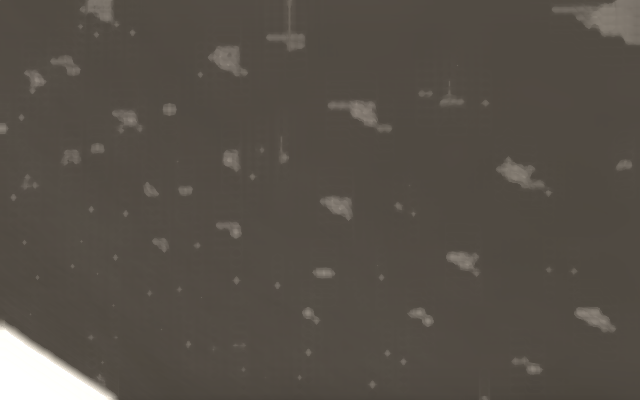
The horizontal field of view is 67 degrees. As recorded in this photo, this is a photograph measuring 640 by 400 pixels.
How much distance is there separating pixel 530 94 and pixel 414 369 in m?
0.160

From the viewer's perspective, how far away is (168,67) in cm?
15.5

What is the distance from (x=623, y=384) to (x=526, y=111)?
119 millimetres

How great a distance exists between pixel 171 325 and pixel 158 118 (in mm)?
210

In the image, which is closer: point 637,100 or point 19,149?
point 637,100

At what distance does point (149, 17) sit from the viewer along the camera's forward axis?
0.143 metres

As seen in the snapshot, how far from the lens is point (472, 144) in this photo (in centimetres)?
12.6

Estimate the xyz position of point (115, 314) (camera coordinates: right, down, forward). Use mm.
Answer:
(-164, 92, 384)

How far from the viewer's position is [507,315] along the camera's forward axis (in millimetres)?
170

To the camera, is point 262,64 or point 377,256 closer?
point 262,64

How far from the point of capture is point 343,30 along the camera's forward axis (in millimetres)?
118

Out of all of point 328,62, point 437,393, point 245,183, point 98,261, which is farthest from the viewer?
point 98,261

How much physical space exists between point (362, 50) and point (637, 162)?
69mm

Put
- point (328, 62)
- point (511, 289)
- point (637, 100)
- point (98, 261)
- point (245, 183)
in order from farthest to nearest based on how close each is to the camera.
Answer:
point (98, 261)
point (245, 183)
point (511, 289)
point (328, 62)
point (637, 100)

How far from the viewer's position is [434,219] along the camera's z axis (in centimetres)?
15.2

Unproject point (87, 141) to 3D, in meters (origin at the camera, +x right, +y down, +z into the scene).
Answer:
(-0.102, -0.026, 0.210)

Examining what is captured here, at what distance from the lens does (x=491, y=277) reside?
159 mm

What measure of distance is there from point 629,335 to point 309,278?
0.390 feet

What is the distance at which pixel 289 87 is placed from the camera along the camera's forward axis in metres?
0.139

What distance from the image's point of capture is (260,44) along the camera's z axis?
0.132 metres

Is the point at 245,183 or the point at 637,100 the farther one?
the point at 245,183

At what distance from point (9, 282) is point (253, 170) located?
1.348 feet

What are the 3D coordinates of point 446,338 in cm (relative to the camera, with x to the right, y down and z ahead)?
(5.2, 5.7, 19.8)
